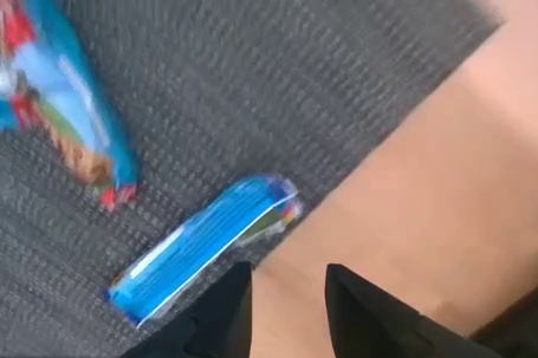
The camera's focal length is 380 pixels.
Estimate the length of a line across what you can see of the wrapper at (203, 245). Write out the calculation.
True span ≈ 12.7 cm
Opposite edges: (116, 306), (291, 184)
Apparent span = √((291 − 116)² + (306 − 184)²) = 213 px
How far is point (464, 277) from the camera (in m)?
0.234
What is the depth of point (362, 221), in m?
0.226
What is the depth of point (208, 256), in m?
0.206
